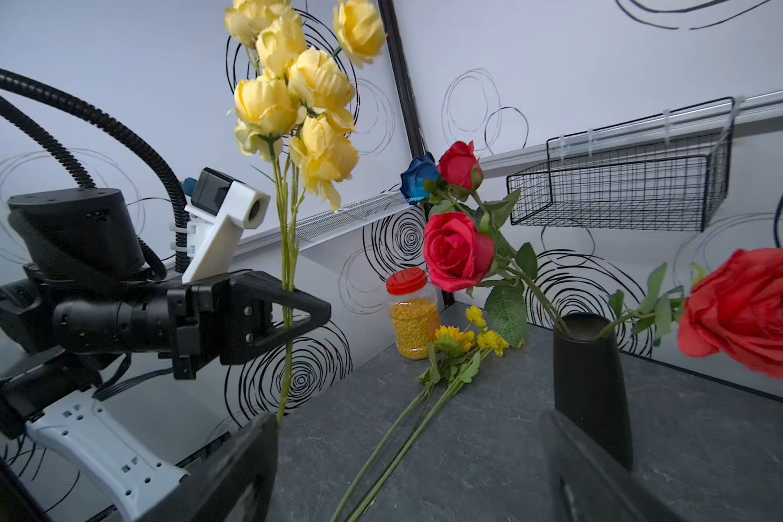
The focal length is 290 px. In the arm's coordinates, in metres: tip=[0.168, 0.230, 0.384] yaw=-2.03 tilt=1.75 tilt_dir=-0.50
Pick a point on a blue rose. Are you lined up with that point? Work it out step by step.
Blue rose: at (419, 176)
Going straight down, the gripper lands: below the picture
Error right in the picture ≈ 0.025 m
Error up in the picture ≈ 0.315 m
Picture right, in the arm's axes = (cos(yaw), sin(yaw)) = (cos(-2.03), sin(-2.03)) = (-0.443, -0.896)
Picture up, in the arm's axes = (-sin(yaw), cos(yaw)) = (0.896, -0.443)
Move = error right · picture right + error up · picture up = 0.025 · (-0.443, -0.896) + 0.315 · (0.896, -0.443) = (0.271, -0.162) m
Target = tip + move = (0.168, 0.230) + (0.271, -0.162) = (0.439, 0.068) m
Distance to move = √(0.271² + (-0.162)²) = 0.316 m
Lined up (within 0.02 m)? 0.316 ≥ 0.02, so no
